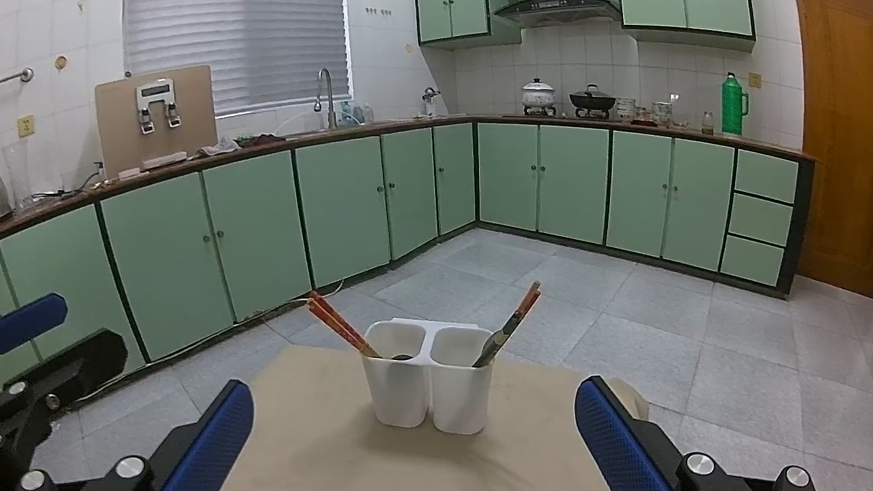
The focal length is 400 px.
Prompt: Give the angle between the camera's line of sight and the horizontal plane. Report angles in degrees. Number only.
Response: 21

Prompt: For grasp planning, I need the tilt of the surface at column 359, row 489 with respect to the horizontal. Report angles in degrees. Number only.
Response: 0

